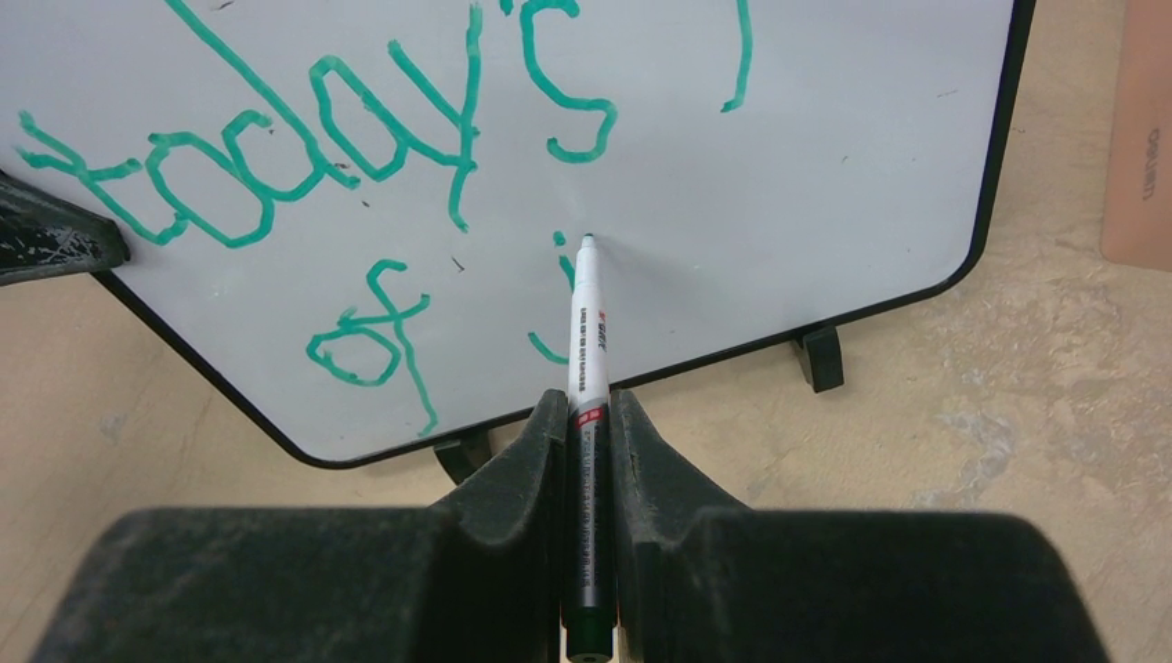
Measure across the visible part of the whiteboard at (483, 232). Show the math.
True span ≈ 29.2 cm
Edge pixels: (125, 232), (983, 232)
Apparent span = 983 - 125 = 858 px
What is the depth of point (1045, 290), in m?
0.26
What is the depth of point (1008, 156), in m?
0.28
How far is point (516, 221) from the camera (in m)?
0.20
